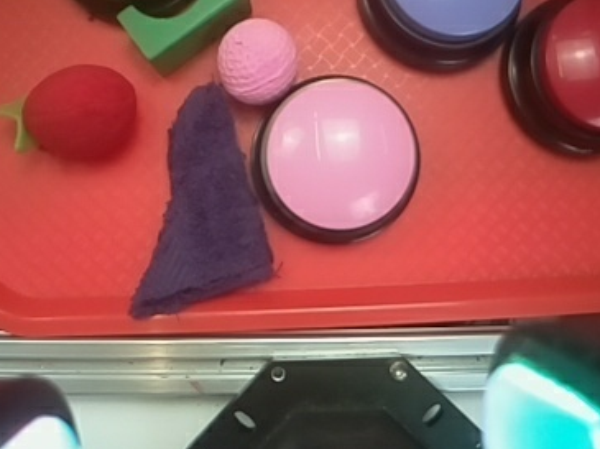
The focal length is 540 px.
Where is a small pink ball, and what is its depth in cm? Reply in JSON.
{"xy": [255, 61], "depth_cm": 25.6}
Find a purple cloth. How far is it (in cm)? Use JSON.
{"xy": [203, 209], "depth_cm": 27.6}
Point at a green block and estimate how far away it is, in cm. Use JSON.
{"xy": [186, 15], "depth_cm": 25.9}
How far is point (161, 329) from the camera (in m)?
0.28
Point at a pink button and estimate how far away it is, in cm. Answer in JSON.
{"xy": [336, 157], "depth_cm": 25.7}
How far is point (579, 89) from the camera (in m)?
0.26
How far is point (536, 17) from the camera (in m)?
0.28
